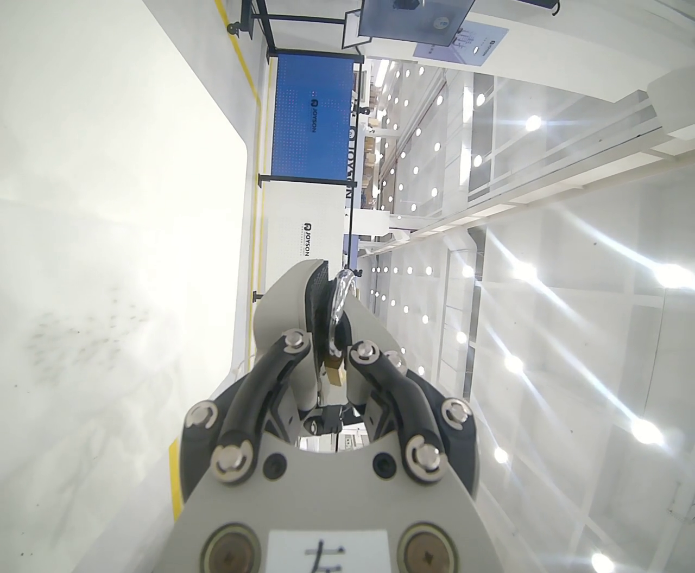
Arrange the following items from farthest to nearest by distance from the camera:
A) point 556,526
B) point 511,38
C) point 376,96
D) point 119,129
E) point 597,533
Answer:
point 376,96 → point 556,526 → point 597,533 → point 511,38 → point 119,129

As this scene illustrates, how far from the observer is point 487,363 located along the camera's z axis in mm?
6760

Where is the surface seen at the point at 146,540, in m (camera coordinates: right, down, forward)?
(-1.073, 1.429, 1.306)

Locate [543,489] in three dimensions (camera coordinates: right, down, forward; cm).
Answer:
(474.2, 468.7, 551.1)

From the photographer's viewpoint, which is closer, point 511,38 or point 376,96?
point 511,38

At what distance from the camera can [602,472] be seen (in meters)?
4.575

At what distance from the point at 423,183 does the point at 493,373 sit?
5.821 meters

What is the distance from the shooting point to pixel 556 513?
5239 mm

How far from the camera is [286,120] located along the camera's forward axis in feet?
9.711

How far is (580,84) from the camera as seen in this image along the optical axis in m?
2.858

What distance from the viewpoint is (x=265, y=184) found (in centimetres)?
307.2

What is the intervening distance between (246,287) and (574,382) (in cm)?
665.7

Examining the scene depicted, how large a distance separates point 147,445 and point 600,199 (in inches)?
281.14

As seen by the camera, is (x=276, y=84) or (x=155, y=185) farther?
(x=276, y=84)

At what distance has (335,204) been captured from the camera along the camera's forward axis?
10.187 feet

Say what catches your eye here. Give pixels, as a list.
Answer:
- lock [336,311]

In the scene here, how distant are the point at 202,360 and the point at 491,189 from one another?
293.22 inches

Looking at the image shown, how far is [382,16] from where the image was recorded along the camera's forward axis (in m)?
1.898
